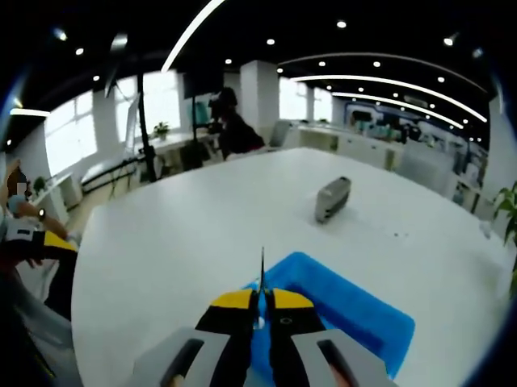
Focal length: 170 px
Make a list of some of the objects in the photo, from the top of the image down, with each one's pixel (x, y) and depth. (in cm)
computer monitor: [203, 81]; 127.1 cm
computer monitor: [358, 115]; 378.0 cm
computer monitor: [391, 119]; 326.9 cm
office chair: [281, 128]; 188.9 cm
green potted plant: [161, 131]; 234.5 cm
white desk: [344, 141]; 219.9 cm
computer monitor: [129, 144]; 52.2 cm
blue plastic tray: [363, 307]; 13.2 cm

